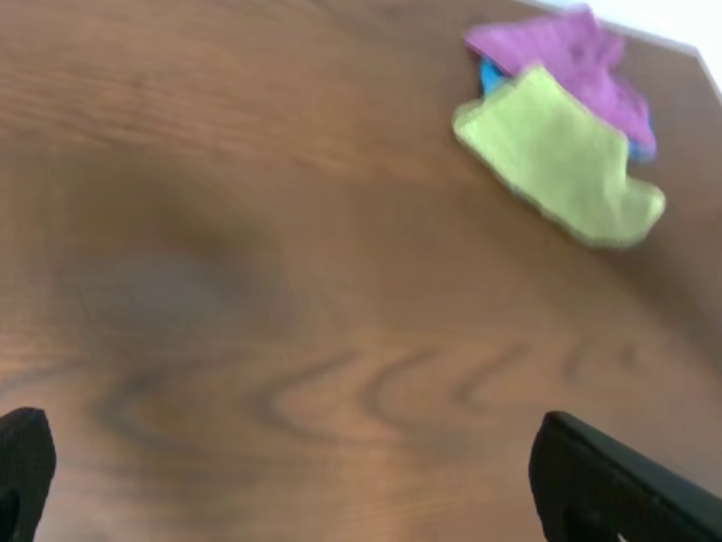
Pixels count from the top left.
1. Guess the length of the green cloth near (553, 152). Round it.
25 centimeters
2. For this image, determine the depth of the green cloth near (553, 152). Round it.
60 centimeters
